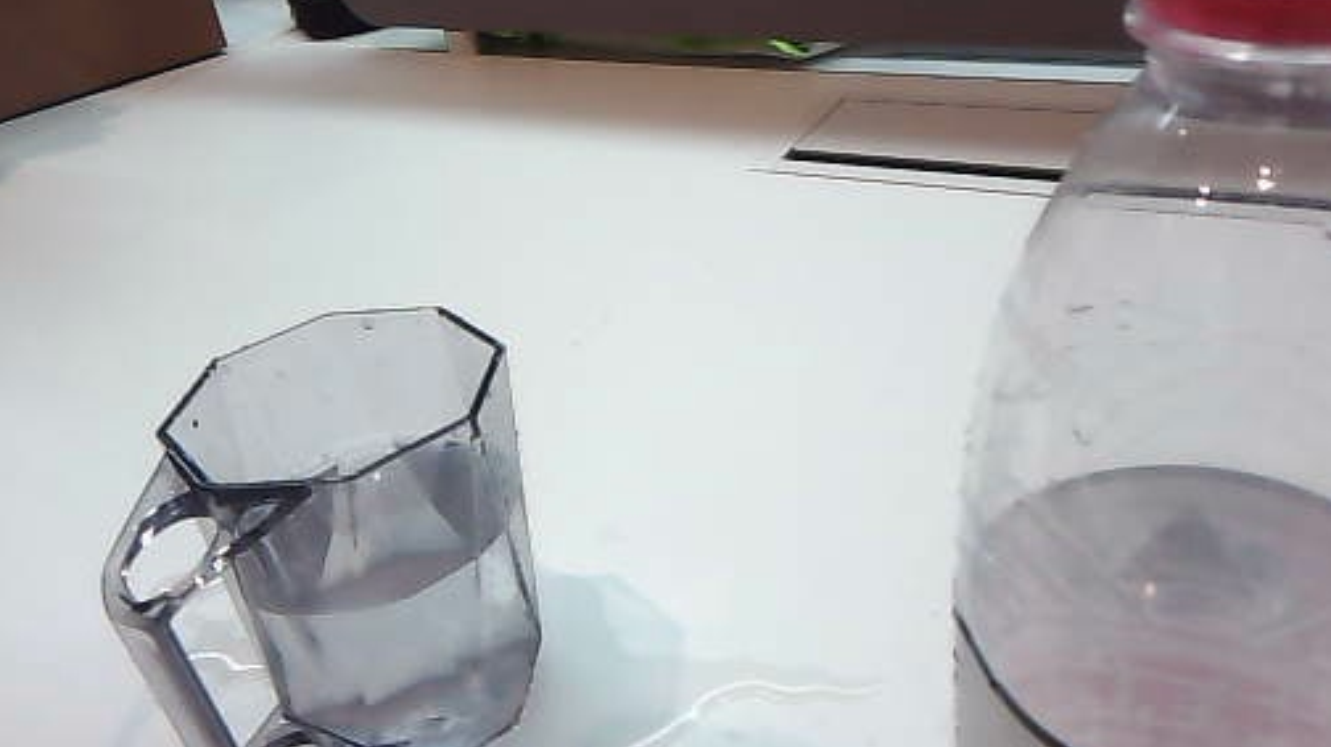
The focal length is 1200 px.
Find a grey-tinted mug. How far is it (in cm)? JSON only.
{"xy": [318, 505], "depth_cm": 25.7}
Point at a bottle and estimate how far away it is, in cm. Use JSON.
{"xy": [1226, 518], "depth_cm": 13.6}
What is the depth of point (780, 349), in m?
0.476
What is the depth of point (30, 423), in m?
0.500
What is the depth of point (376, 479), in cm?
25.9
